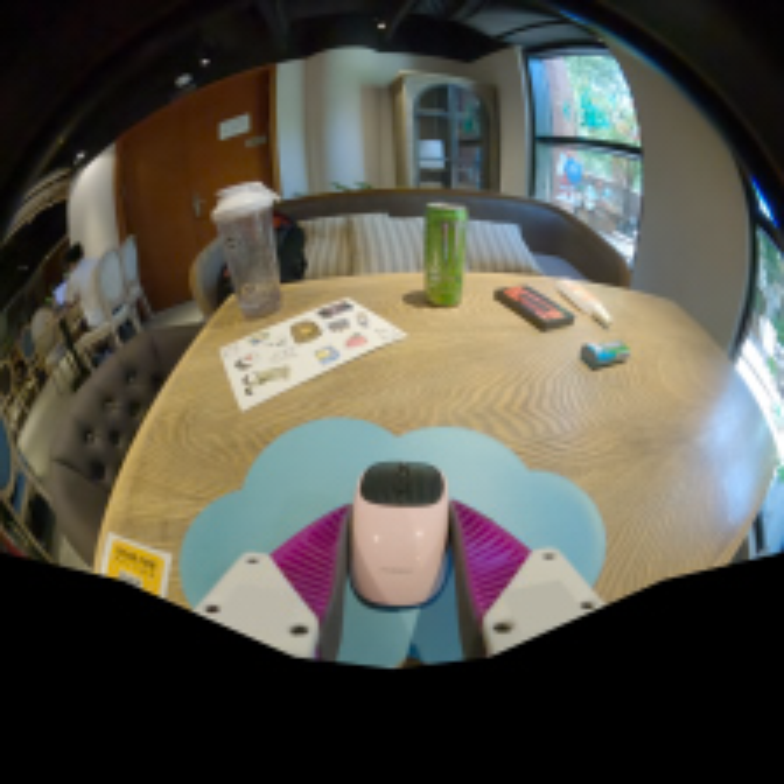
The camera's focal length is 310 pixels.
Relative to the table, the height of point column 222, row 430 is 0.0 cm.
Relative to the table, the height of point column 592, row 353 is 1.7 cm.
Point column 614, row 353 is 1.7 cm above the table.
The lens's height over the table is 20.2 cm.
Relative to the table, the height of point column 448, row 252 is 8.6 cm.
